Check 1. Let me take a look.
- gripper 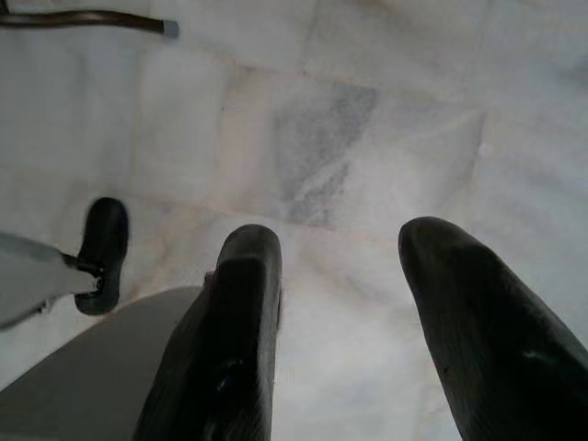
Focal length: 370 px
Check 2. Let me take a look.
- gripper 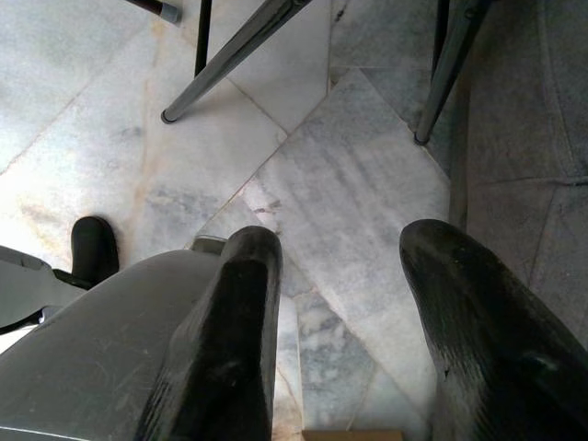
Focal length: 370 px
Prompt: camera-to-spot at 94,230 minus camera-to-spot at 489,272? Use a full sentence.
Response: The difference in camera distance, the spot at 94,230 minus the spot at 489,272, is 550 mm.

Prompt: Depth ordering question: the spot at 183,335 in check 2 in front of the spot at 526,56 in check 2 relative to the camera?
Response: yes

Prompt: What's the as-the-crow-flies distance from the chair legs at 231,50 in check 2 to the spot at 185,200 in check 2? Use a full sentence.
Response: The distance from the chair legs at 231,50 in check 2 to the spot at 185,200 in check 2 is 341 mm.

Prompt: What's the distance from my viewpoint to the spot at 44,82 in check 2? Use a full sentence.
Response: The distance from the camera to the spot at 44,82 in check 2 is 602 mm.

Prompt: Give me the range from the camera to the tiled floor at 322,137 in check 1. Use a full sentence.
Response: The tiled floor at 322,137 in check 1 has a depth from the camera of 599 mm.

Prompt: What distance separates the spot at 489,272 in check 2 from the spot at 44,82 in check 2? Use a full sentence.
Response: The segment joining the spot at 489,272 in check 2 and the spot at 44,82 in check 2 has a length of 732 mm.

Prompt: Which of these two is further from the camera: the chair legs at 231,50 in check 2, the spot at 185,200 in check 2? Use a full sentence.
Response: As for the chair legs at 231,50 in check 2 and the spot at 185,200 in check 2, the farther away is the spot at 185,200 in check 2.

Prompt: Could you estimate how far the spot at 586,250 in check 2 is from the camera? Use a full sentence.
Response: The image puts the spot at 586,250 in check 2 at a depth of 268 mm.

